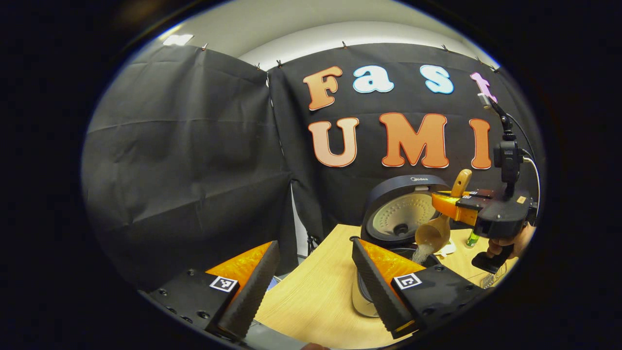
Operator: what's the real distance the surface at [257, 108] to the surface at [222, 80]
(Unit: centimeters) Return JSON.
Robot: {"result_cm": 32.5}
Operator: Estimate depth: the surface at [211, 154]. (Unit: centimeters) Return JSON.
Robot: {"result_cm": 58.1}
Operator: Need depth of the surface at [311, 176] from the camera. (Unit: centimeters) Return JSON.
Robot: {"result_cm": 107.0}
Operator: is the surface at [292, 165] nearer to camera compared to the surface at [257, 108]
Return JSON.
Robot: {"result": false}
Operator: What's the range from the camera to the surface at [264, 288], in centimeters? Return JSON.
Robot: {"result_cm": 8.4}
